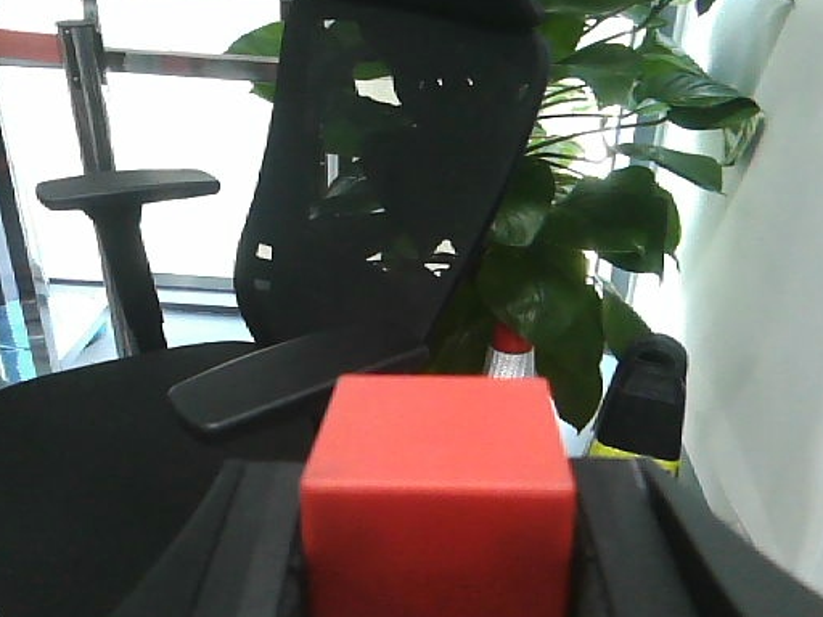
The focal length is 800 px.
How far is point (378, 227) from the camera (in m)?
0.985
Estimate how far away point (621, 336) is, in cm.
112.0
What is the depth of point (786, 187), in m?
1.162
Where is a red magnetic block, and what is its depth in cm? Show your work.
Pixel: (438, 540)
Endpoints: (301, 531), (574, 531)
Span in pixels = 574 - 301 = 273 px
Real span: about 3.0 cm
Distance = focal length * real span / span in pixels = 800 * 3.0 / 273 = 8.8 cm
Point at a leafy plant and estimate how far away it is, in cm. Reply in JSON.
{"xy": [606, 211], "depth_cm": 106.9}
